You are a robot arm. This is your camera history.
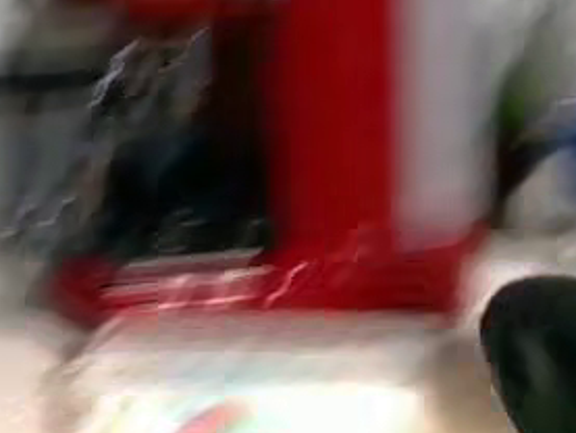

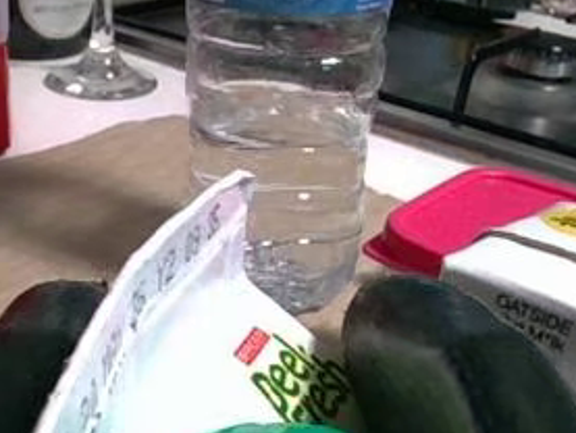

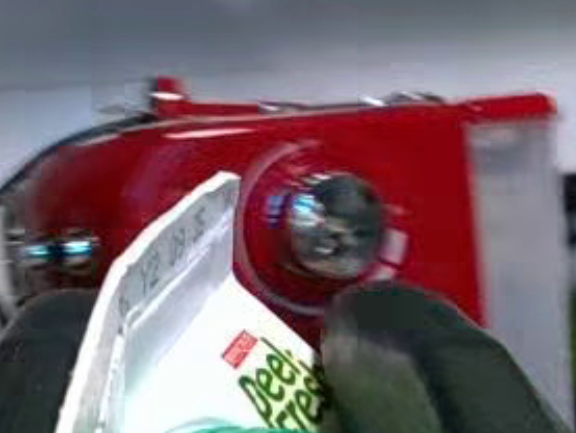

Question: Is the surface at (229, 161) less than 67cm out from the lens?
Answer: Yep.

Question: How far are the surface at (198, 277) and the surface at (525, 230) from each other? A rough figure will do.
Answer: Roughly 34cm.

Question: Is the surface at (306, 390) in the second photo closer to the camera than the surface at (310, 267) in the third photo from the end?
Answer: Yep.

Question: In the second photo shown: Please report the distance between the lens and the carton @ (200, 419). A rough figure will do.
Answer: Roughly 8cm.

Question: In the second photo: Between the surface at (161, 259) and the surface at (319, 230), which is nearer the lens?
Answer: The surface at (161, 259).

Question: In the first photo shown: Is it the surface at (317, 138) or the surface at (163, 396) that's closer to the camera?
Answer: The surface at (163, 396).

